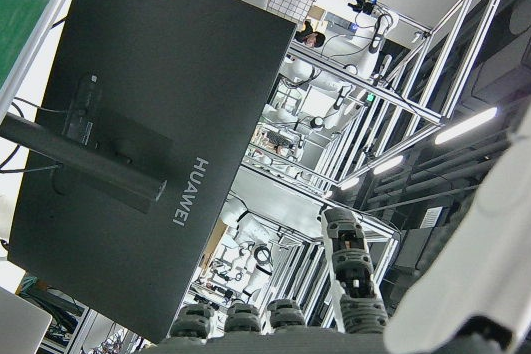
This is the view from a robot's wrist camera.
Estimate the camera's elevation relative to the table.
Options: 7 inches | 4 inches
7 inches
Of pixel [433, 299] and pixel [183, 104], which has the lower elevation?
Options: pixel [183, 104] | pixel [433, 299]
pixel [183, 104]
